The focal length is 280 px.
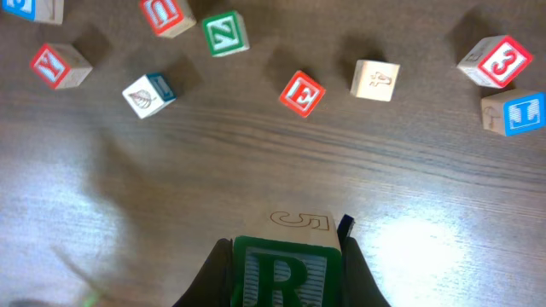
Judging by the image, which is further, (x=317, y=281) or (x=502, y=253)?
(x=502, y=253)

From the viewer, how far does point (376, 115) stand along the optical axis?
27.4 cm

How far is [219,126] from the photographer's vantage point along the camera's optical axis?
11.50 inches

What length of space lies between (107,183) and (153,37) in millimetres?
179

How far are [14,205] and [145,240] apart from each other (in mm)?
175

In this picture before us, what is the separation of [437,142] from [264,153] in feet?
0.58

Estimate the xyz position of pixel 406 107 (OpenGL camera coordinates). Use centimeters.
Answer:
(13.3, 4.4, -26.9)

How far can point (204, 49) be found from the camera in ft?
0.88

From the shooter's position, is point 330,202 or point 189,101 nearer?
point 189,101

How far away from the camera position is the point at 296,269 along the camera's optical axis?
71 millimetres

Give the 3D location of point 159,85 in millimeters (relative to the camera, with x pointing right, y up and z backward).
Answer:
(-107, 64, -265)

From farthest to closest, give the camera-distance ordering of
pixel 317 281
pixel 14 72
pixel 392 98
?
pixel 14 72
pixel 392 98
pixel 317 281

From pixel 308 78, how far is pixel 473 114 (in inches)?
6.57

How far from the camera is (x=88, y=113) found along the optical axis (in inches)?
11.88

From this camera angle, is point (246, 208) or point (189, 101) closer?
point (189, 101)

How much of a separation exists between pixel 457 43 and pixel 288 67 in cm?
15.3

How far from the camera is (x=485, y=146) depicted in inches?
10.75

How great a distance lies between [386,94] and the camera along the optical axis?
23.7 cm

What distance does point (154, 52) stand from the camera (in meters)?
0.27

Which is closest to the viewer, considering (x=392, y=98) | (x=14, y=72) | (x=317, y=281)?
(x=317, y=281)

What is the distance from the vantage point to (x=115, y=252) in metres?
0.36

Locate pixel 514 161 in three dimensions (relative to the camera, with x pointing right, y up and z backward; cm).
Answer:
(24.4, -0.9, -27.5)

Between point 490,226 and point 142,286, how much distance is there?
436 mm
